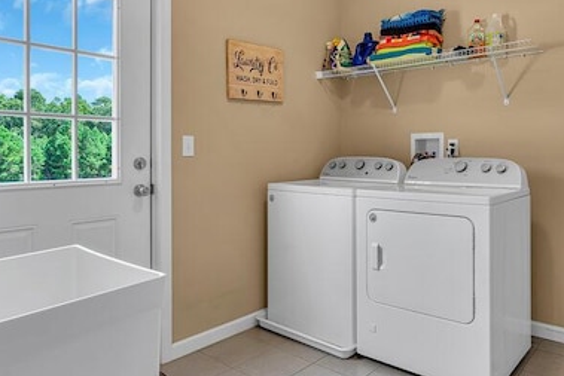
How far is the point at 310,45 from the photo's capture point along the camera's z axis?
3.09 meters

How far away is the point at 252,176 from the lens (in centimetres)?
280

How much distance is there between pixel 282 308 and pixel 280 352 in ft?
0.96

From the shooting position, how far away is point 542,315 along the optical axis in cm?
244

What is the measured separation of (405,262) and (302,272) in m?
0.68

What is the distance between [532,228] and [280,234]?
1462mm

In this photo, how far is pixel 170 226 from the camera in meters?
2.42

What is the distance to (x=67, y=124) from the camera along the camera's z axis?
2105 mm

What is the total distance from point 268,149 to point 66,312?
2.20 metres

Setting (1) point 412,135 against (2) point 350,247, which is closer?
(2) point 350,247

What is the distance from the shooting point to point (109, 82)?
7.27ft

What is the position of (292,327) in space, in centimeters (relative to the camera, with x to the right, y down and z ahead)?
(8, 81, 269)

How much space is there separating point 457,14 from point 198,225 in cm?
202

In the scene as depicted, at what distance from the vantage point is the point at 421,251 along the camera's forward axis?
6.76 ft

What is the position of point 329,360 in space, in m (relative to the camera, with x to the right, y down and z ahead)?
(0.26, 0.89, 2.40)

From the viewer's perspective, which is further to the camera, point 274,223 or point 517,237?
point 274,223

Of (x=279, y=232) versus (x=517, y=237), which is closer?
(x=517, y=237)

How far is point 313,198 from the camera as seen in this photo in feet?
8.22

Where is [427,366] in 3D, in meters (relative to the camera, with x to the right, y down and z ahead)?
(0.69, 0.83, 2.10)

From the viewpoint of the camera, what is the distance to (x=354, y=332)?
2394 mm

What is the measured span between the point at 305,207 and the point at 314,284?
0.43m
